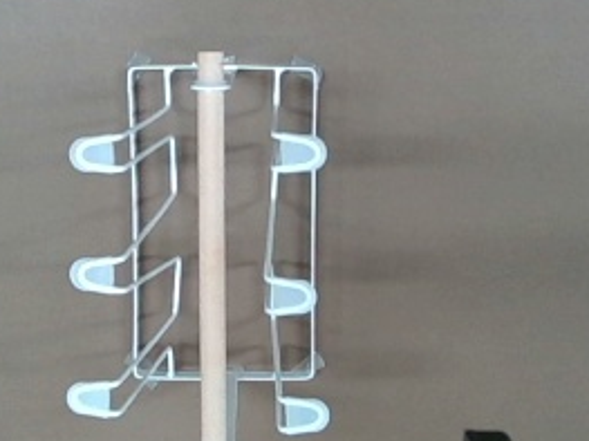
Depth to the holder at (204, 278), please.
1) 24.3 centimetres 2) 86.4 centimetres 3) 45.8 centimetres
3)

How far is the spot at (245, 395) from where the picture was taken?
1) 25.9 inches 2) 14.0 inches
1)

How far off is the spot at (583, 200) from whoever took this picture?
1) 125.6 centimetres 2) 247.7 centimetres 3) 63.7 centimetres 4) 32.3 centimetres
3)

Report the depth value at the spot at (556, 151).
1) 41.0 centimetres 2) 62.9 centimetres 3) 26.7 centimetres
2)

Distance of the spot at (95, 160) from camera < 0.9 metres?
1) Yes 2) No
1)

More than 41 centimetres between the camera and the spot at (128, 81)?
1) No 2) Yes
2)

